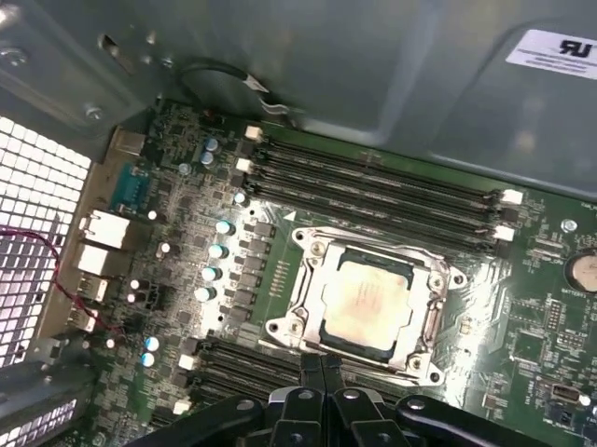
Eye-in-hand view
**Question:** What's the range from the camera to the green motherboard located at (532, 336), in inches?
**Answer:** 8.0 in.

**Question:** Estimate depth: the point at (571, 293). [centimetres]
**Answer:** Its depth is about 20.4 cm.

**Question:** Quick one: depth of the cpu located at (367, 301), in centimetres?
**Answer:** Approximately 20.5 cm.

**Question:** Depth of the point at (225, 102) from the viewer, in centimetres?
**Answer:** That's 22.0 cm.

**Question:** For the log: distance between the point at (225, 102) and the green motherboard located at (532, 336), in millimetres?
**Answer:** 220 mm

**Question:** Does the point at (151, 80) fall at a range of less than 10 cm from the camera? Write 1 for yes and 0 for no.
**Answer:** 0

